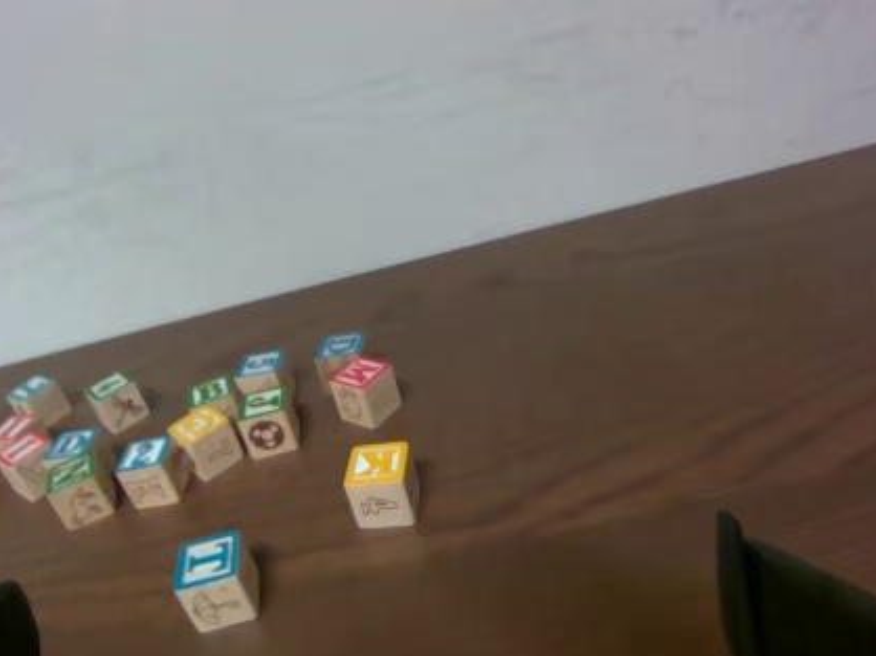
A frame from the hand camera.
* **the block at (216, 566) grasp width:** 36 mm
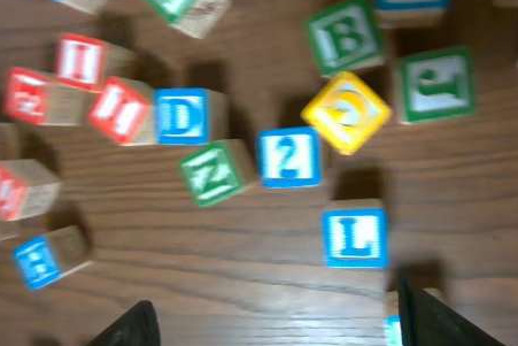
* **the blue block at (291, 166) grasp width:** 32 mm
